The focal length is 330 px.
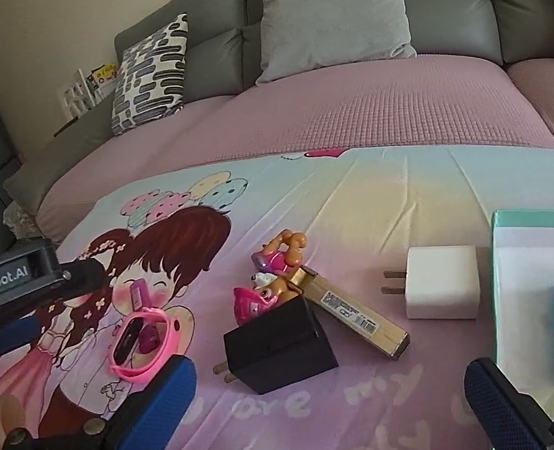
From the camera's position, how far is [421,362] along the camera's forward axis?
14.8 cm

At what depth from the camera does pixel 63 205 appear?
0.887 m

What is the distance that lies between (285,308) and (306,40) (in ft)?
2.419

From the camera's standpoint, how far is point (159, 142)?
79.8 centimetres

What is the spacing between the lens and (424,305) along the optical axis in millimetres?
158

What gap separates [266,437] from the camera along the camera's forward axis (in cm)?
14.7

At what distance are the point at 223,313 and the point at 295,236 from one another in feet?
0.253

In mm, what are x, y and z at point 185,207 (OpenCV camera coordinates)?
(-108, -23, 374)

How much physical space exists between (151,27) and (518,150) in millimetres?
1402

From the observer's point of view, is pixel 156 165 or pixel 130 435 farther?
pixel 156 165

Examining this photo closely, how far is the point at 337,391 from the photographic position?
6.08 inches

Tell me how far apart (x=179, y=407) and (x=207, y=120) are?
698 mm

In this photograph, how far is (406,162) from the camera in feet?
0.966

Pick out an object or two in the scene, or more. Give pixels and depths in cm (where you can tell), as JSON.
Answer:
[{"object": "gold box", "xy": [353, 318], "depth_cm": 16.4}, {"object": "black charger", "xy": [280, 349], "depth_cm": 14.8}, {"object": "teal-rimmed tray", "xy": [498, 302]}, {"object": "white charger", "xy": [437, 288], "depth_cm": 15.5}]

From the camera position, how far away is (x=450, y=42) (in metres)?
0.651

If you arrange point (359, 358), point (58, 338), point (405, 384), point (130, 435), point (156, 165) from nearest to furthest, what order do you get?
point (130, 435), point (405, 384), point (359, 358), point (58, 338), point (156, 165)

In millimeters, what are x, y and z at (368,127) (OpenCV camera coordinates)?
(120, -135, 415)

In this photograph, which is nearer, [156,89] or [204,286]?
[204,286]
